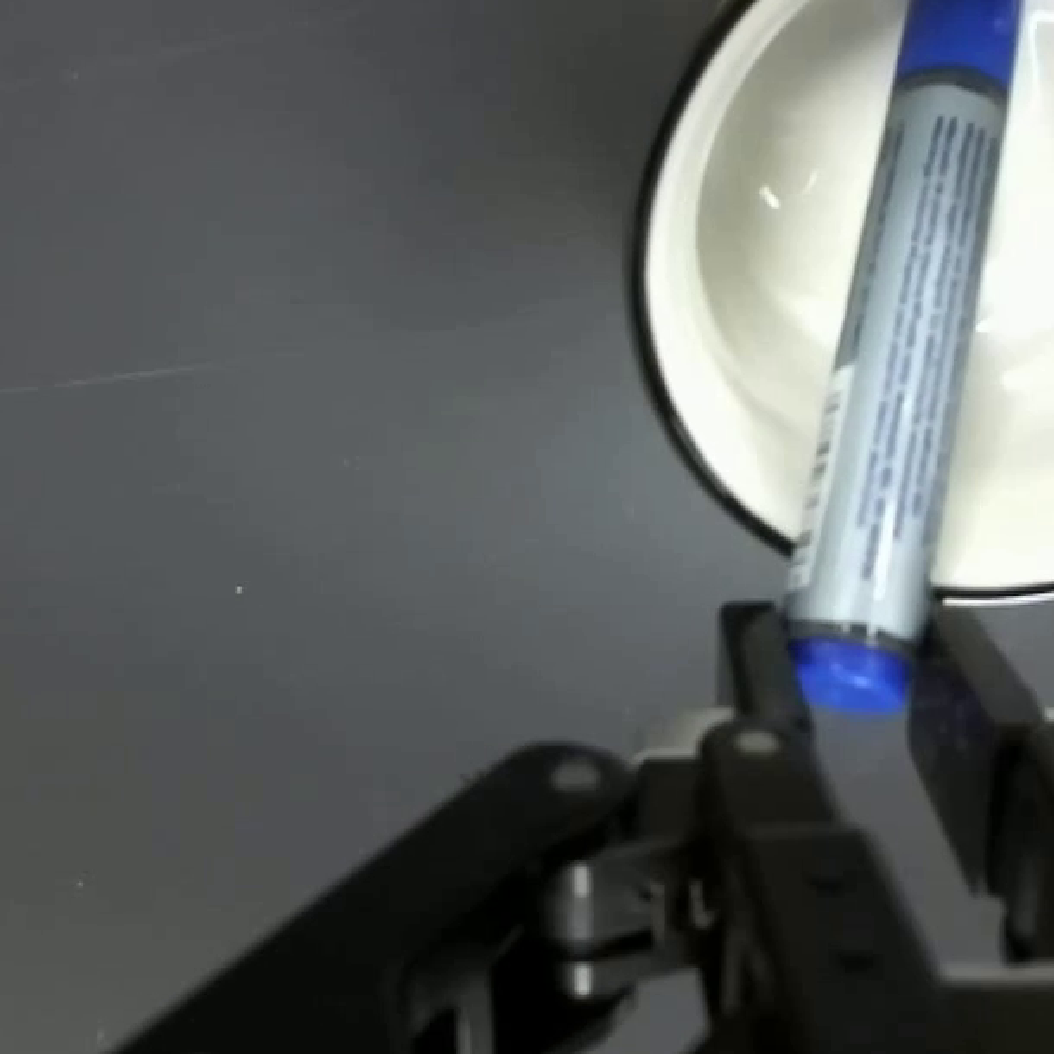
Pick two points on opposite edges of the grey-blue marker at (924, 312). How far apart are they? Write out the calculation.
Actual size: about 1.6 cm
Edges: (847, 300), (973, 321)
Apparent size = sqrt((973 - 847)^2 + (321 - 300)^2) = 128 px
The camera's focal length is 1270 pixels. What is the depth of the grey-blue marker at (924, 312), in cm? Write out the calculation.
Depth = focal length * actual size / apparent size = 1270 * 1.6 / 128 = 15.9 cm
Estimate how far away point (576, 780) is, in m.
0.117
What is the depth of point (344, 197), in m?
0.242
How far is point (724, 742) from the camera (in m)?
0.127
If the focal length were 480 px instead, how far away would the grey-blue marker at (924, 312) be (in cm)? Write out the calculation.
Depth = focal length * actual size / apparent size = 480 * 1.6 / 128 = 6.0 cm
